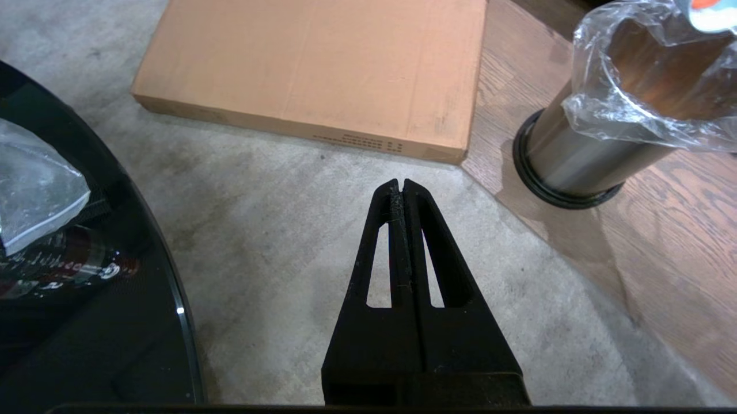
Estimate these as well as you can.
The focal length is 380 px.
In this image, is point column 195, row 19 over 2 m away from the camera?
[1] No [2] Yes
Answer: [1]
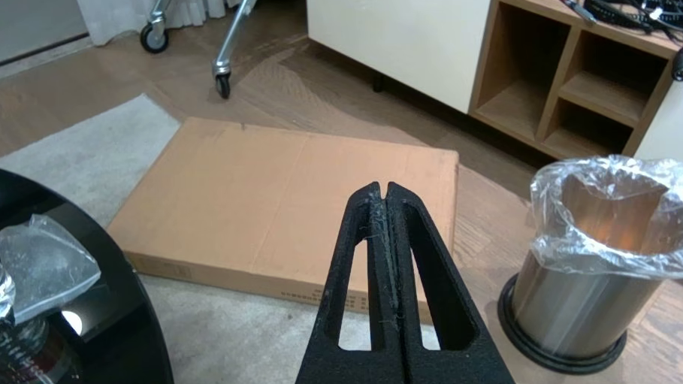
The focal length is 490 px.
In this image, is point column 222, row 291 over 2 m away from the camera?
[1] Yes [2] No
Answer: [2]
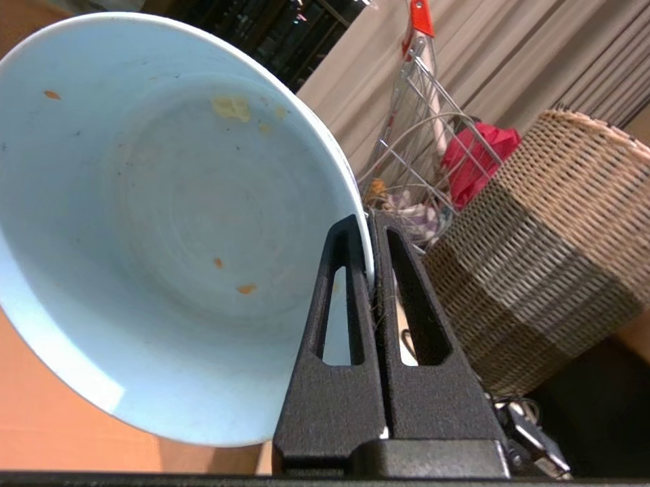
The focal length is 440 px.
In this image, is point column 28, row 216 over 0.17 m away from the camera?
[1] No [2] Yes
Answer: [1]
